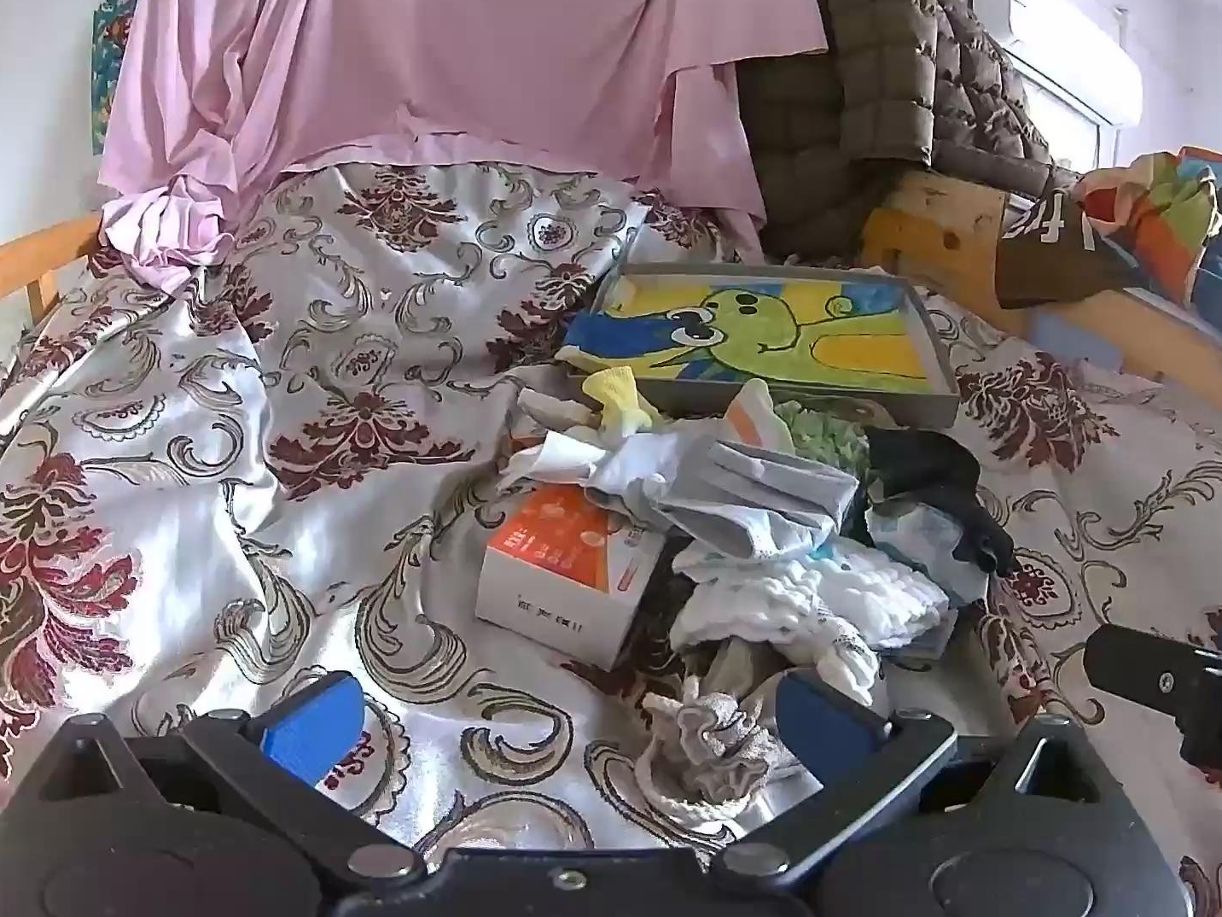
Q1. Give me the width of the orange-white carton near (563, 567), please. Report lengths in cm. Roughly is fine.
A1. I'd put it at 8 centimeters.

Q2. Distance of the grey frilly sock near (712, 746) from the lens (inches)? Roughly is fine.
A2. It's 8 inches away.

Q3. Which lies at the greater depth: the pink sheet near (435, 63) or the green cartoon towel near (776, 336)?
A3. The more distant is the pink sheet.

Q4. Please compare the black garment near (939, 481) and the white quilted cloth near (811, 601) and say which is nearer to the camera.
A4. The white quilted cloth is nearer.

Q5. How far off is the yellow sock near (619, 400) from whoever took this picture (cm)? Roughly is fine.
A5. 35 centimeters or so.

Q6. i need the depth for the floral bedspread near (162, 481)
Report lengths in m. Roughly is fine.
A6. Approximately 0.27 meters.

